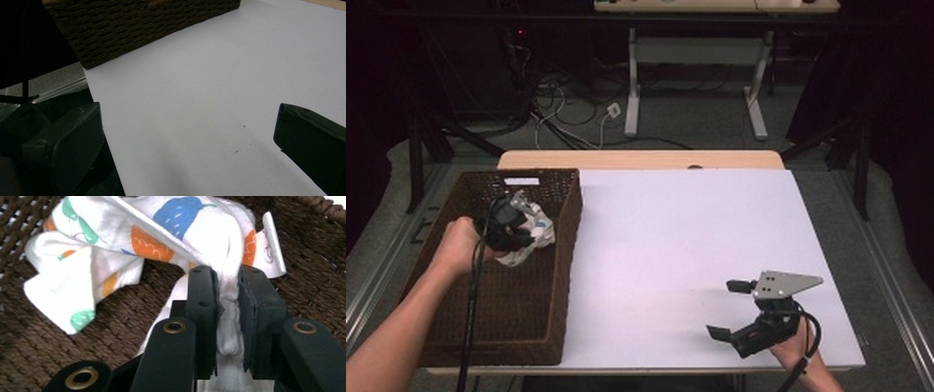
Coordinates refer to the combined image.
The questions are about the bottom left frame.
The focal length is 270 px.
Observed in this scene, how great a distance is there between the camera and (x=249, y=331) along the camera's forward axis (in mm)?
87

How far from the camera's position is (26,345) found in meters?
0.241

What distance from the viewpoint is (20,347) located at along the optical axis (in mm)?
243

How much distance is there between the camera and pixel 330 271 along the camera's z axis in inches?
6.75

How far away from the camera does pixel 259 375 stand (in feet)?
0.280

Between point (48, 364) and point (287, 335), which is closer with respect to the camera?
point (287, 335)

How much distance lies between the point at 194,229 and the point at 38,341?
0.577ft

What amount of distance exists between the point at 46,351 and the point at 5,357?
39mm

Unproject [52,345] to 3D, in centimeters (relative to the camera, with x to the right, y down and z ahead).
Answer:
(-9.8, 4.2, 23.3)

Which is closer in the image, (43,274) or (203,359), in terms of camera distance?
(203,359)

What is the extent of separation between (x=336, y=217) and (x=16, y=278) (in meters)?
0.251

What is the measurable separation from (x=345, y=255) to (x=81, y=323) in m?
0.181

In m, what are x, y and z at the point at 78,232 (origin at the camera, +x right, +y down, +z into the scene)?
(-0.065, -0.043, 0.193)

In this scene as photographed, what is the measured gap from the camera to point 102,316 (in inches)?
8.74

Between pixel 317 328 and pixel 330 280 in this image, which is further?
pixel 330 280

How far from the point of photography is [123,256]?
7.74 inches

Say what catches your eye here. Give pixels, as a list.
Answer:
- white cloth (130, 239)

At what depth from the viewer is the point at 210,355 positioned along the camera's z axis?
3.28 inches
